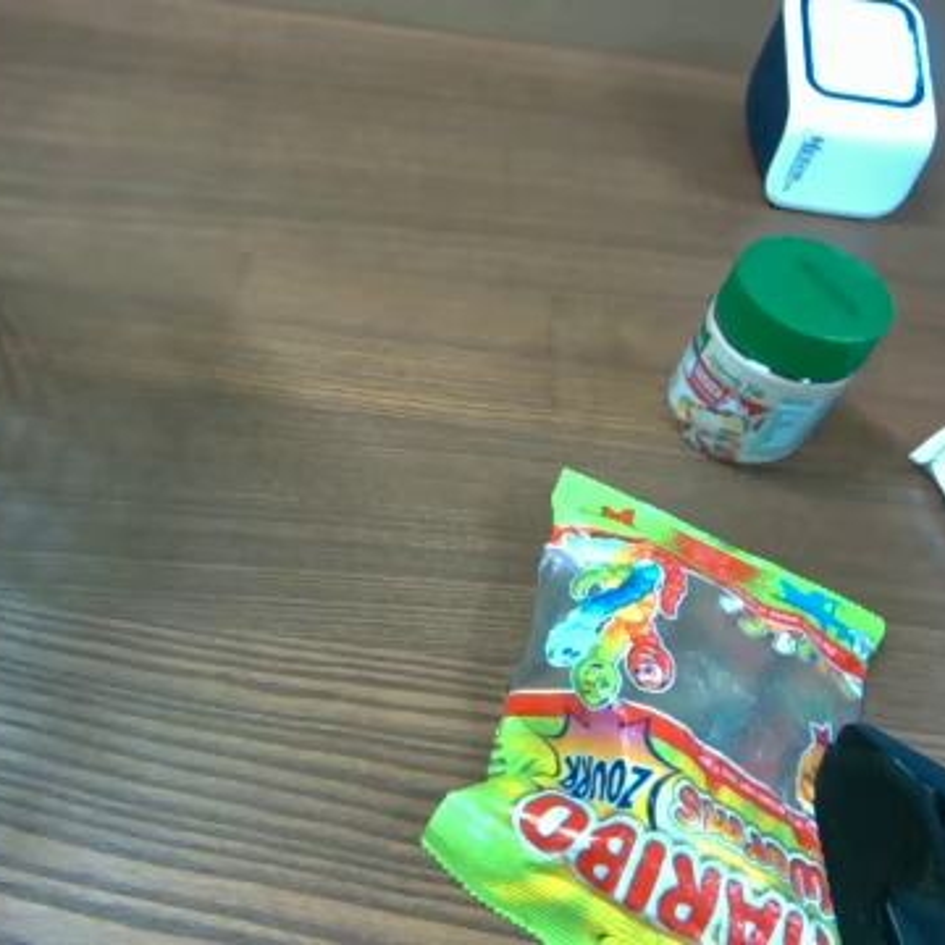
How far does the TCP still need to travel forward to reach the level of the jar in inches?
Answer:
10.3in
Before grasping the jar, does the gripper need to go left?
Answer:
no
